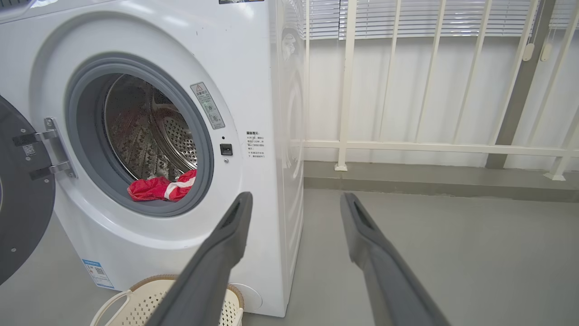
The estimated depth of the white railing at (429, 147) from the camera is 48.6 inches.
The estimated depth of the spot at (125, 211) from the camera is 21.2 inches.
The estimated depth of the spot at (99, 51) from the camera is 15.2 inches.
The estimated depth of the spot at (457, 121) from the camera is 45.0 inches.
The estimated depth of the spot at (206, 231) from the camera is 20.4 inches.
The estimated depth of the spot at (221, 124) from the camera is 15.9 inches.
